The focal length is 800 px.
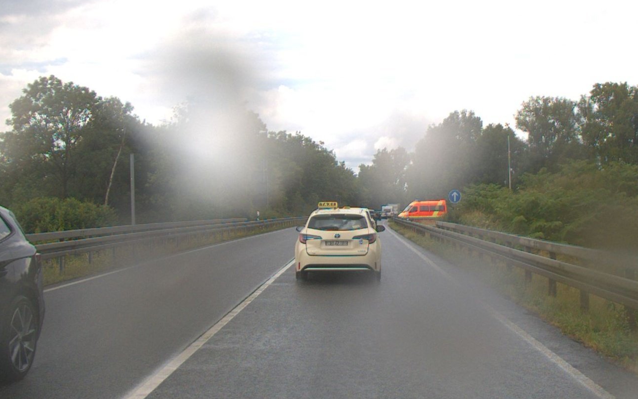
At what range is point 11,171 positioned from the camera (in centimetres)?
7363

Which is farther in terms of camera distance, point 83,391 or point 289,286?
point 289,286

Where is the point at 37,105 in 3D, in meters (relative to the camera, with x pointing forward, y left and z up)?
(65.80, 22.48, 7.12)

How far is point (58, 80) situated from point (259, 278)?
5620cm

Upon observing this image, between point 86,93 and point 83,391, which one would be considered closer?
point 83,391

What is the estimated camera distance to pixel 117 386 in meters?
6.99

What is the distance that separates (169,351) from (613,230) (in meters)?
21.3

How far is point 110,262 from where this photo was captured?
2046 cm

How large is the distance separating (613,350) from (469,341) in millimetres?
1580

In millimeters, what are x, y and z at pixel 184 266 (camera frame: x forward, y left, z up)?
(20297, 3341, -1599)

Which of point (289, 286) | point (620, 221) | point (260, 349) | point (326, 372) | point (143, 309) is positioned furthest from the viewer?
point (620, 221)

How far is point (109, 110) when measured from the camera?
67.4 metres

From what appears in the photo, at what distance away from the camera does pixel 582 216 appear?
2578 cm

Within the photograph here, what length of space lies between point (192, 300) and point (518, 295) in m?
5.41

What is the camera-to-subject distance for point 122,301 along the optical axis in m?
13.0

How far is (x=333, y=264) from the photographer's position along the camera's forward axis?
50.5 feet

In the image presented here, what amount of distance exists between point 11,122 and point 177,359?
209 ft

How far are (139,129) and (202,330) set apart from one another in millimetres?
64794

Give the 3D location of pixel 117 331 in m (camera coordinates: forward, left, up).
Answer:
(10.07, 2.48, -1.55)

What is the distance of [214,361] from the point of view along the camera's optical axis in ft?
26.3

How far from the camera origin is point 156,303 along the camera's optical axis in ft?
41.9

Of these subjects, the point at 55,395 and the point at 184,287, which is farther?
the point at 184,287

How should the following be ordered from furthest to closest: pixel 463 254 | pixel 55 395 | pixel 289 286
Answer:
pixel 463 254
pixel 289 286
pixel 55 395
